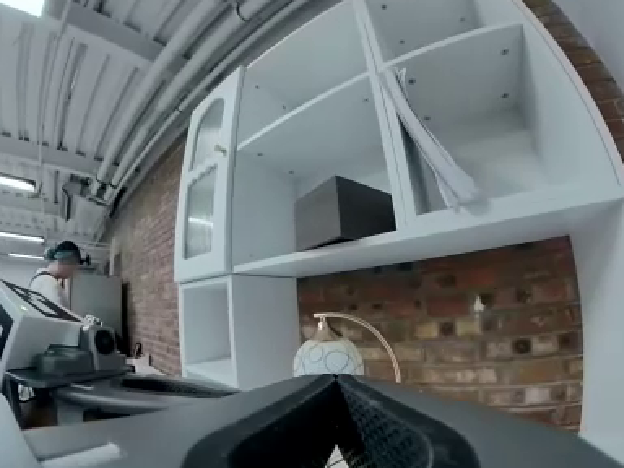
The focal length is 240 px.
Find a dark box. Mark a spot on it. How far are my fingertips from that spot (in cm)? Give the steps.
Where the fingertips would meet: at (323, 364), depth: about 10.7 cm
Dark box: at (342, 212), depth: about 35.7 cm
Forward = object depth - fingertip depth = 35.7 - 10.7 = 25.0 cm
Right of the fingertips: about 1.3 cm
Down from the fingertips: about -10.8 cm
Straight-line distance = sqrt(forward^2 + right^2 + down^2) = sqrt(25.0^2 + 1.3^2 + (-10.8)^2) = 27.3 cm
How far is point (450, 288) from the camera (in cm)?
56.1
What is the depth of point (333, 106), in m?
0.478
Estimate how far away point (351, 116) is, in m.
0.512
